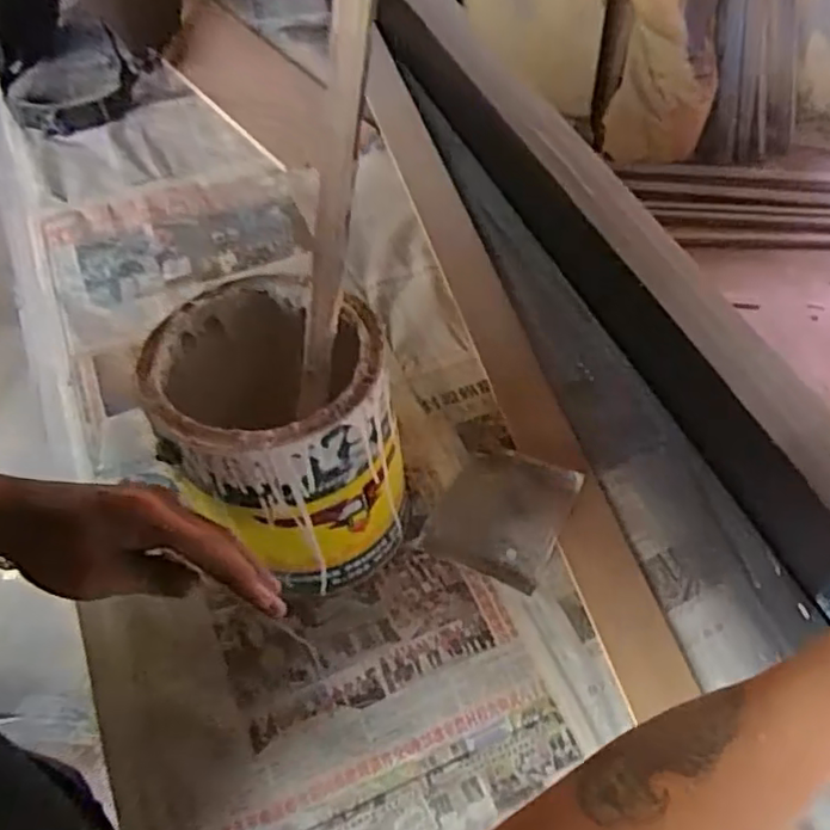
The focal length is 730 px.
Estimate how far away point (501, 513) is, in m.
0.659
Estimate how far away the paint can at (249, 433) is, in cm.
57.2
